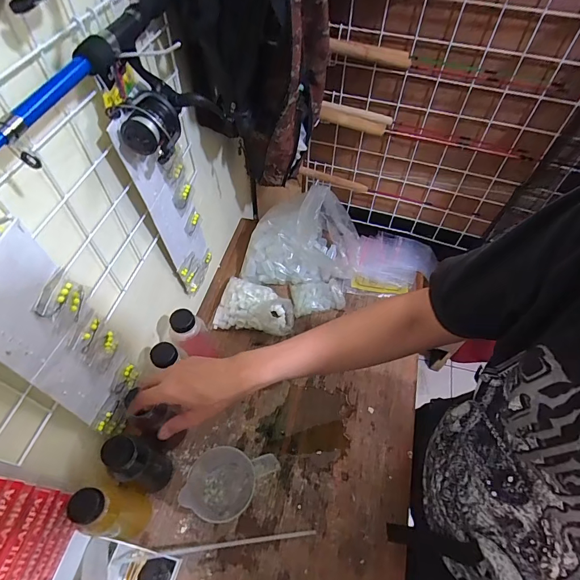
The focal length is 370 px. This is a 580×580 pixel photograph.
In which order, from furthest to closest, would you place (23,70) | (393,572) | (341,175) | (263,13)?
1. (341,175)
2. (393,572)
3. (263,13)
4. (23,70)

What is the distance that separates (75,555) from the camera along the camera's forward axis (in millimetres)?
571

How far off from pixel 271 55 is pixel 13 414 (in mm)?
535

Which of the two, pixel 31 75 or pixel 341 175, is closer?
pixel 31 75

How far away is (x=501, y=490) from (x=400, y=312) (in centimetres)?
20.0

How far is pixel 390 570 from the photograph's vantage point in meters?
0.58

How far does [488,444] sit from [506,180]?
597 millimetres

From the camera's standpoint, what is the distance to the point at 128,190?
49.0 cm

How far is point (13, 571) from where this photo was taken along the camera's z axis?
38.2cm

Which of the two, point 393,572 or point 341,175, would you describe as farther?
point 341,175

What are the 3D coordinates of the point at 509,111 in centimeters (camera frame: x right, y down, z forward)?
(39.0, -31.8, 65.6)

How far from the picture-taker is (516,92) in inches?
24.69

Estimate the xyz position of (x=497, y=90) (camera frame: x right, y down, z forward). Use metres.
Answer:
(0.356, -0.342, 0.632)

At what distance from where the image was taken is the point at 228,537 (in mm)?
598

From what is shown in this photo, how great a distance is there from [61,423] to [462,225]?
87.9 cm

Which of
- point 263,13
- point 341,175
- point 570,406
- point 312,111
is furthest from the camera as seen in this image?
point 341,175

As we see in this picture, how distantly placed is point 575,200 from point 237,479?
62.8 cm

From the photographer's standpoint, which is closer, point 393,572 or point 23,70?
point 23,70

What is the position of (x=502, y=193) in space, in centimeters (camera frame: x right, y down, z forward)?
(45.3, -20.5, 78.7)

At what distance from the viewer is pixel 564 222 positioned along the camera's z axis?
0.28 meters

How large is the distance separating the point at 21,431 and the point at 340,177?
77.5 centimetres

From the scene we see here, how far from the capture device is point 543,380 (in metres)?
0.29

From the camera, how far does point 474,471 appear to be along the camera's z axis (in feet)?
1.15
